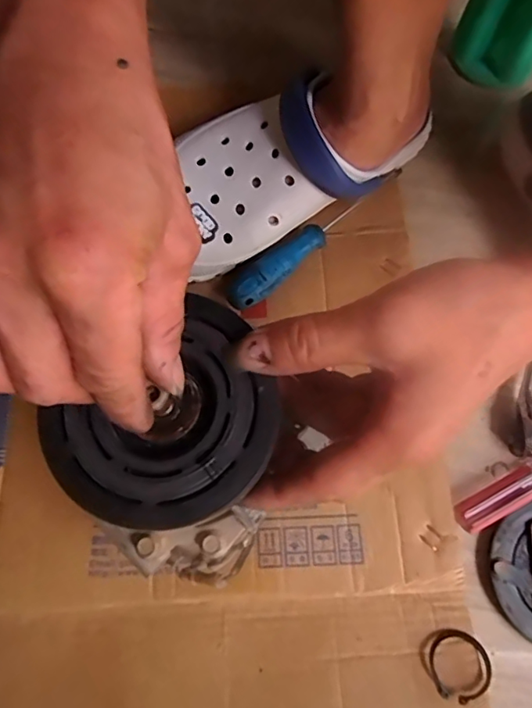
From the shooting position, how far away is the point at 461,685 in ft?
1.11

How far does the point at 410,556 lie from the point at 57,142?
1.110 ft

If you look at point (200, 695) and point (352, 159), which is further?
point (352, 159)

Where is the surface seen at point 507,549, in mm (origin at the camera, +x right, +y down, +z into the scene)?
(167, 135, 375)

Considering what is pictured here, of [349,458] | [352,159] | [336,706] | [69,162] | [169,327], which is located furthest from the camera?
[352,159]

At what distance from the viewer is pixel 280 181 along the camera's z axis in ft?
1.28

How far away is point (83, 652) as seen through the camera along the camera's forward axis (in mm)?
359

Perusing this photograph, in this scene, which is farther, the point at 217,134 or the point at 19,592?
the point at 217,134

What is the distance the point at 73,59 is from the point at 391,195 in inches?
14.73

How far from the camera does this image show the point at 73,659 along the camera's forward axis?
357 mm

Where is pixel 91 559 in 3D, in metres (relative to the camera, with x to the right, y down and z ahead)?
(-0.122, 0.144, 0.377)

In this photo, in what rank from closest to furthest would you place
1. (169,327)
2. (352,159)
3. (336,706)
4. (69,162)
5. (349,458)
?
(69,162) → (169,327) → (349,458) → (336,706) → (352,159)

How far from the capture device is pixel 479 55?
51.4 cm

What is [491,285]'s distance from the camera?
20.5cm

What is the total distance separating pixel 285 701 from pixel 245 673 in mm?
29

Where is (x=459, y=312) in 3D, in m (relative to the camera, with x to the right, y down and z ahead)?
(0.073, -0.016, 0.202)

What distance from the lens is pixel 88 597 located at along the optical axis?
0.37 meters

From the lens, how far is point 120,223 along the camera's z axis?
0.15 m

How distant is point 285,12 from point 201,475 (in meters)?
0.55

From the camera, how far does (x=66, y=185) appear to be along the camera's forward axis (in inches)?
5.72

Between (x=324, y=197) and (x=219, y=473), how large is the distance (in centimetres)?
26.2

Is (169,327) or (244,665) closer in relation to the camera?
(169,327)

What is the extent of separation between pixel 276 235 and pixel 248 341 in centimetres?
21.2
